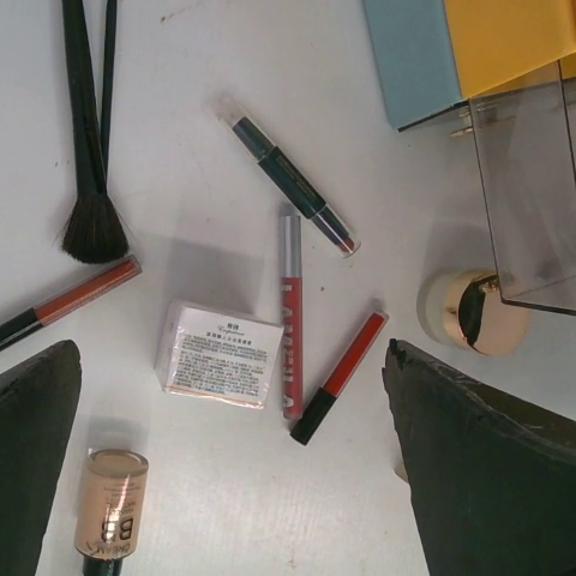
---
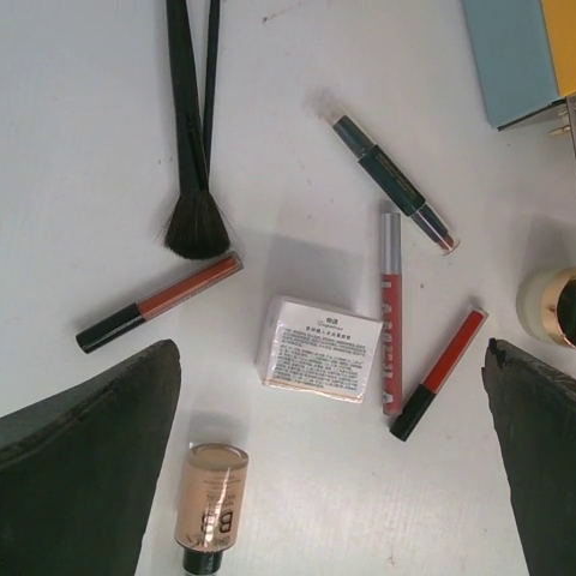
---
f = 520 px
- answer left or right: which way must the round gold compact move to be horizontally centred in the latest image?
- Left.
